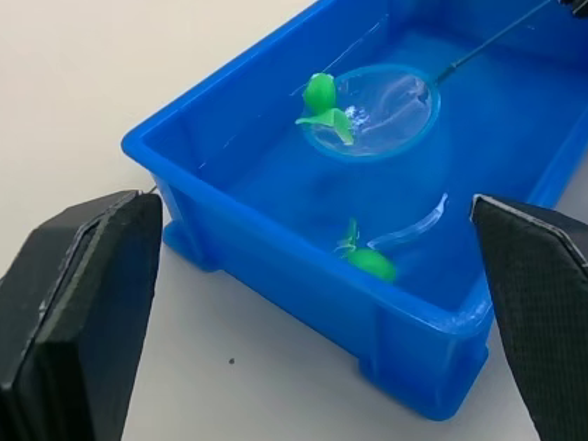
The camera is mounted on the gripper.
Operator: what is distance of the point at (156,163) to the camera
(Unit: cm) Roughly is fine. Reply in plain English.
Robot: In this image, the depth of the point at (156,163) is roughly 23 centimeters.
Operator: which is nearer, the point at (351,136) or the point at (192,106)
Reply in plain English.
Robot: Looking at the point at (351,136) and the point at (192,106), the camera sits closer to the point at (192,106).
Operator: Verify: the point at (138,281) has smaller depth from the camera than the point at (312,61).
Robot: yes
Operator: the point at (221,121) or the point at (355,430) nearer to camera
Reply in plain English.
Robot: Of the two, the point at (221,121) and the point at (355,430), the one nearest the camera is the point at (355,430).
